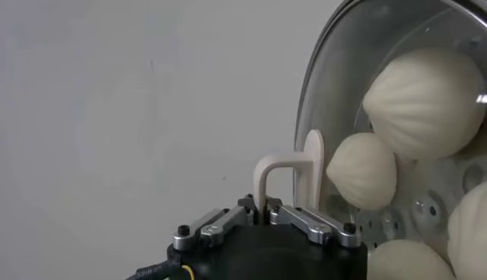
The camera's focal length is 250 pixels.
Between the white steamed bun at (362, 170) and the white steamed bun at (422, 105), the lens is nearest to the white steamed bun at (422, 105).
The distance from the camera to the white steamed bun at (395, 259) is 18.1 centimetres.
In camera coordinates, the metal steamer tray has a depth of 21.4 centimetres.
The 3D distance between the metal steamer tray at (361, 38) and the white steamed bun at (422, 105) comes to 8.9 centimetres.
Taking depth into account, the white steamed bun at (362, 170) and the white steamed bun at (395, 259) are 8.0 centimetres apart.
